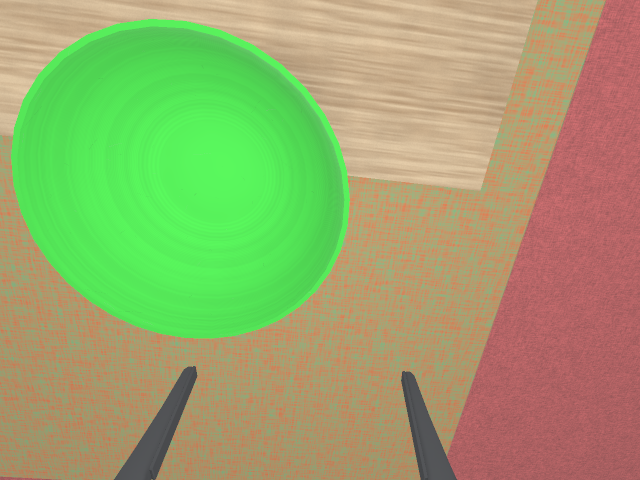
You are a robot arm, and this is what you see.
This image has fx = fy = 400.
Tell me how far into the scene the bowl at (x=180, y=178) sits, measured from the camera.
Around 27.8 centimetres.
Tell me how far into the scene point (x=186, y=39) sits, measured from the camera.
Around 20.1 centimetres.
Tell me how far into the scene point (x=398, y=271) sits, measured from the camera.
Around 31.7 centimetres.
